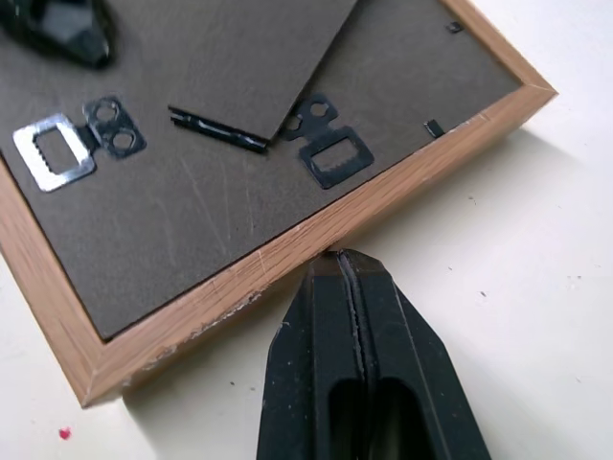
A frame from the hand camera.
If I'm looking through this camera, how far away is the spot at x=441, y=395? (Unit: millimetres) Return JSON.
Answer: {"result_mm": 58}
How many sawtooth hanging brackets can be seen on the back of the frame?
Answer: Two brackets
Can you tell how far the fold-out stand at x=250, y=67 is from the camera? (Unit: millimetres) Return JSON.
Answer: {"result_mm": 119}
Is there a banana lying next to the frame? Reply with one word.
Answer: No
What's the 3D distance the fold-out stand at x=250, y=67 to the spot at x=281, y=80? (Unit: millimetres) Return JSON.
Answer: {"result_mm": 11}
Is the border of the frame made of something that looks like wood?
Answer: Yes, the border has a brown wood-grain look.
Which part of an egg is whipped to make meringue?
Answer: The egg white
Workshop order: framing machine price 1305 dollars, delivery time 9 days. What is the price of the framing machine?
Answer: 1305 dollars
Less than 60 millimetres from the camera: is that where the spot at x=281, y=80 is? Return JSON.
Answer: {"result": false}
